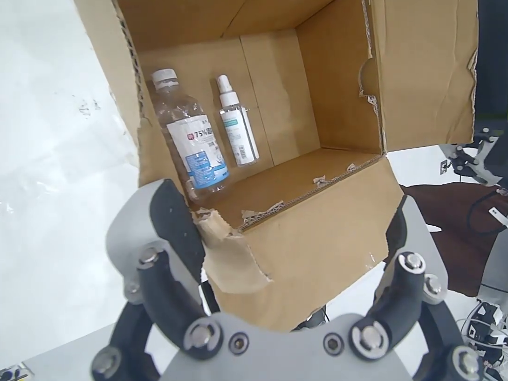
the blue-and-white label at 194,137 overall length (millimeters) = 90
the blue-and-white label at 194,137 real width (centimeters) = 4.9
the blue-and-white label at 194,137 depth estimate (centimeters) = 27.8
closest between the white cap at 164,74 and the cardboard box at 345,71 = white cap
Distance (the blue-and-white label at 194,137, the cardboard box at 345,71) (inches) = 9.6
